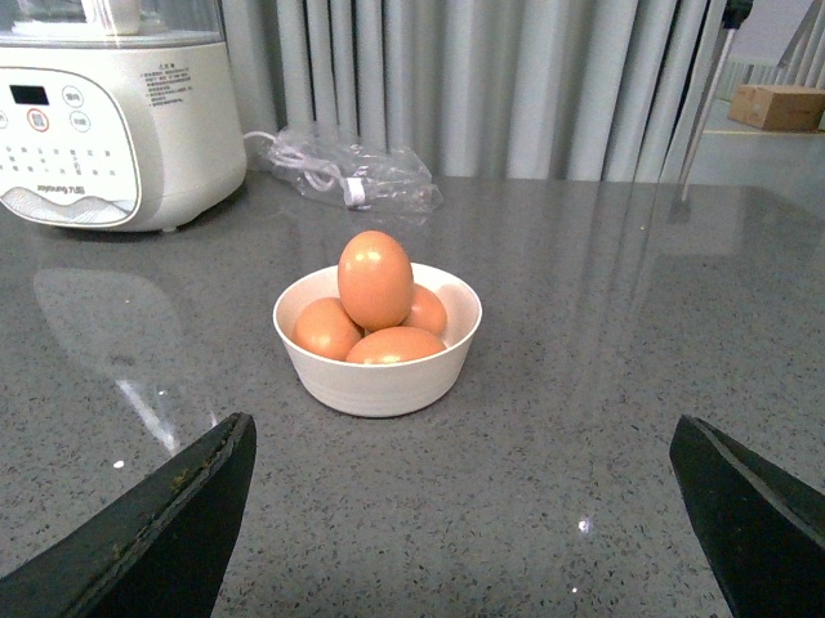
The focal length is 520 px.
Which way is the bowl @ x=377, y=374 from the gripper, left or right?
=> Confirmed: left.
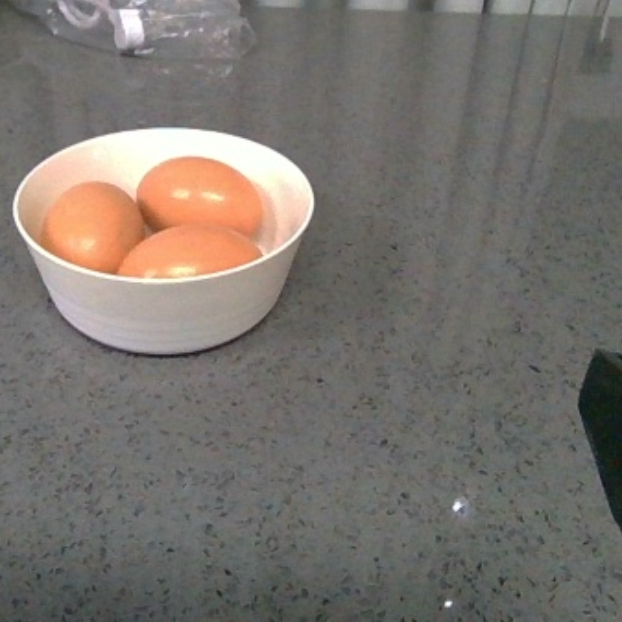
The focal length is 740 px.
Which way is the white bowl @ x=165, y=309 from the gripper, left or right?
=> Confirmed: left.
